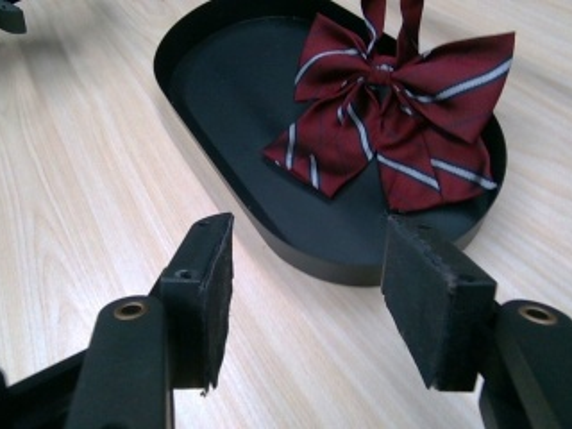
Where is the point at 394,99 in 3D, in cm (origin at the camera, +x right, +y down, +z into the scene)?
(6.6, -7.1, 24.0)

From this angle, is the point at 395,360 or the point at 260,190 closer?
the point at 395,360

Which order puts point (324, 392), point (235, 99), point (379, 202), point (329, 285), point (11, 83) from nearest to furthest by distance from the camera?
point (324, 392)
point (329, 285)
point (379, 202)
point (235, 99)
point (11, 83)

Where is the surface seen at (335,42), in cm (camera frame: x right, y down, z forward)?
(3.2, -11.4, 25.7)

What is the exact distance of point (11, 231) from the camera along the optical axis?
27.5 cm

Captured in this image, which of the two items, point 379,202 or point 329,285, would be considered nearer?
point 329,285

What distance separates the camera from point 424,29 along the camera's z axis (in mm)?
326

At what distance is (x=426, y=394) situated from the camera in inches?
7.24

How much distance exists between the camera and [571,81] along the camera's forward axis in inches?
10.74

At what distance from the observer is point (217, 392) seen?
0.197 m

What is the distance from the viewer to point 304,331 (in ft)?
0.681

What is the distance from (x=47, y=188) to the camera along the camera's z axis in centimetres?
29.2

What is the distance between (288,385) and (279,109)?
19.3 centimetres

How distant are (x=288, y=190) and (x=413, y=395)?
137 mm

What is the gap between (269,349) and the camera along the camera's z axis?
0.205 meters

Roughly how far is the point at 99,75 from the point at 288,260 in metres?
0.277

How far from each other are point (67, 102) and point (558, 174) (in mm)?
388

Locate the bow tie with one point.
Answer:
[394, 117]
